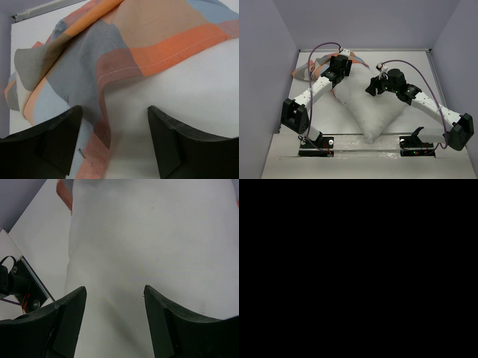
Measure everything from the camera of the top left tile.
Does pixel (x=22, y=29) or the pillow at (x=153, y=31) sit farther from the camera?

Pixel (x=22, y=29).

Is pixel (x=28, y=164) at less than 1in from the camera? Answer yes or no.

no

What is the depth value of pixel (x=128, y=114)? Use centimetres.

Close to 15.4cm.

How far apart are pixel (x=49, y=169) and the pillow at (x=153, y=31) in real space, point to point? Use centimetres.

approx 14.5cm

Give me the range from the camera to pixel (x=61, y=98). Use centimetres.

Looks like 17.5cm.

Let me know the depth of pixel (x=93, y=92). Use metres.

0.153m from the camera.

